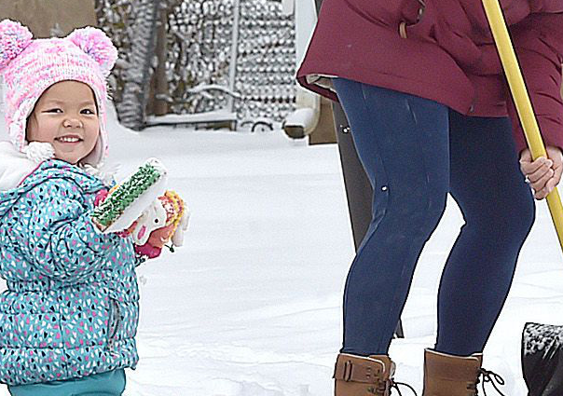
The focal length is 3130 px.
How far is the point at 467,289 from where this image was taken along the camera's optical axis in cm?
654

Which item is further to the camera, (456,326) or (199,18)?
(199,18)

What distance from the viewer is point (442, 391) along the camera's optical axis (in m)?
6.57

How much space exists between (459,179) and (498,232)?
0.46ft

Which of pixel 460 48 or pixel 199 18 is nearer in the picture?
pixel 460 48

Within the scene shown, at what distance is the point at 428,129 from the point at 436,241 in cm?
562

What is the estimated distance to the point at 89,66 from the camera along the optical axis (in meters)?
5.14

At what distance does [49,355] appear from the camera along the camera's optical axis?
487 centimetres

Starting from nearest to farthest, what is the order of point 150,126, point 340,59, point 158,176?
1. point 158,176
2. point 340,59
3. point 150,126

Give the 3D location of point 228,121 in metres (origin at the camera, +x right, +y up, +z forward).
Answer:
(-0.44, 0.64, 26.18)

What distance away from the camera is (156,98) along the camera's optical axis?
26014mm

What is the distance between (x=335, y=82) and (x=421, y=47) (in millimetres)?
221

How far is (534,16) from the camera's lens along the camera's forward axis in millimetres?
6624

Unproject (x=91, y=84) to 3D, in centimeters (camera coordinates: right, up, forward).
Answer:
(-31, 19, 515)

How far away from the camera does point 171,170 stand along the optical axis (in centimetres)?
1677

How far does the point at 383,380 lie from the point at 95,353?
1.36m

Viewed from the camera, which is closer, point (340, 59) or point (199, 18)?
point (340, 59)

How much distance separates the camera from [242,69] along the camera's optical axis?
27297 millimetres

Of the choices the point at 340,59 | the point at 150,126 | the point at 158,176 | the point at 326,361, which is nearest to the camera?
the point at 158,176

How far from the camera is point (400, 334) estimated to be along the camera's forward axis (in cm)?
782

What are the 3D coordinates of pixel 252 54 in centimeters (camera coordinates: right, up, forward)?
(-26, 126, 2742)

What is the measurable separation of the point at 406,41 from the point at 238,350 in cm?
176

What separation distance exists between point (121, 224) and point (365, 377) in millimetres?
1529
